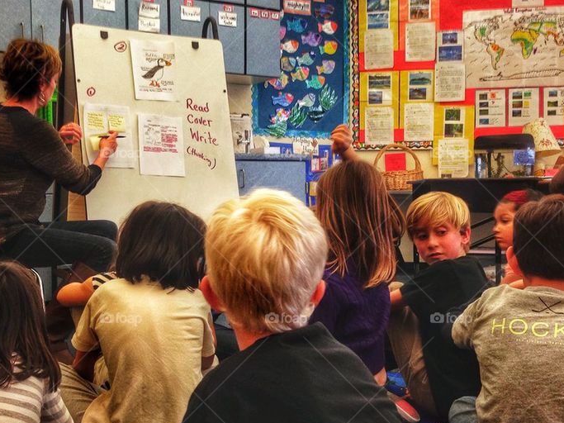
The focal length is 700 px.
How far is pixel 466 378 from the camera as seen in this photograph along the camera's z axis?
209 centimetres

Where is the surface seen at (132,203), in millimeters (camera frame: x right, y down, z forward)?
(-627, -33, 2933)

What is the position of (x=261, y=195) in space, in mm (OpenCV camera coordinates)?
(-31, -24, 1041)

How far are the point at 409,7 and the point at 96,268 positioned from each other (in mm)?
3751

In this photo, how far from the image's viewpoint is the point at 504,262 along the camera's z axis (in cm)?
499

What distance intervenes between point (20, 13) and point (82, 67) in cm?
121

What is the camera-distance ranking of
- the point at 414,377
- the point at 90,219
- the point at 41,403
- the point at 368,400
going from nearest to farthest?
1. the point at 368,400
2. the point at 41,403
3. the point at 414,377
4. the point at 90,219

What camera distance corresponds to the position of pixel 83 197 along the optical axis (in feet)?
9.35

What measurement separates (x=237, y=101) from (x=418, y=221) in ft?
9.78

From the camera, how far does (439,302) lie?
6.78 ft

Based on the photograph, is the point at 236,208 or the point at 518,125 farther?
the point at 518,125

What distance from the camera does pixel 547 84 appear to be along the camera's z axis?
523cm

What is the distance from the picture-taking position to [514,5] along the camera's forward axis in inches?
206

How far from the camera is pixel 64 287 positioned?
6.73ft

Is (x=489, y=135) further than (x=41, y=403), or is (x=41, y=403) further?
(x=489, y=135)

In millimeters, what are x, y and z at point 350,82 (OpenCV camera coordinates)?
(529, -999, 5425)

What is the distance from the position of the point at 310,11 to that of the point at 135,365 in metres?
4.10

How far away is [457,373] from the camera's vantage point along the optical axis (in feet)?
6.89

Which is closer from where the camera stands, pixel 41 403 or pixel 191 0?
pixel 41 403

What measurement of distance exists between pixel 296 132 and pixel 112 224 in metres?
2.74

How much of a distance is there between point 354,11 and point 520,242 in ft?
13.5

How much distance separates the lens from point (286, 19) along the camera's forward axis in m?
5.16

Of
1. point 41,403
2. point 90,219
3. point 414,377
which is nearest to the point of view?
point 41,403
